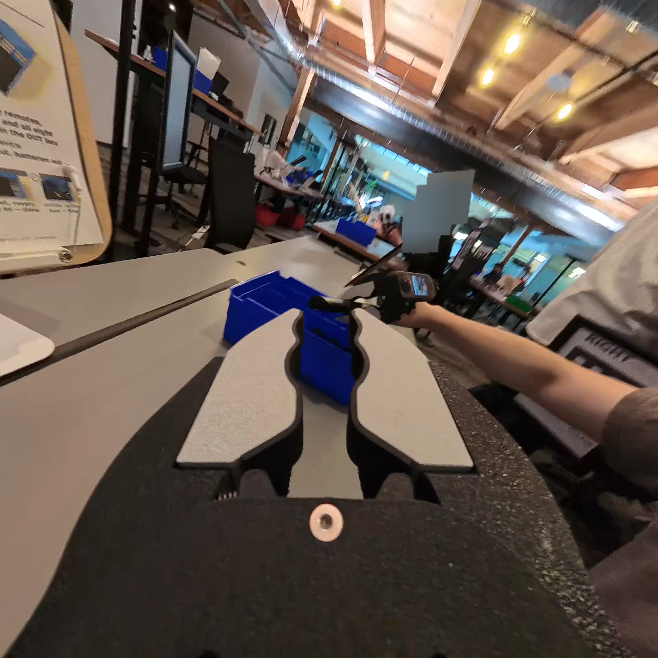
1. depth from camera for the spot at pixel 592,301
0.751 m, roughly.
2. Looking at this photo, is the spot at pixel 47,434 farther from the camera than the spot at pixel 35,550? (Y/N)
Y.
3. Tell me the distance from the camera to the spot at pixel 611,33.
The depth is 2.346 m.
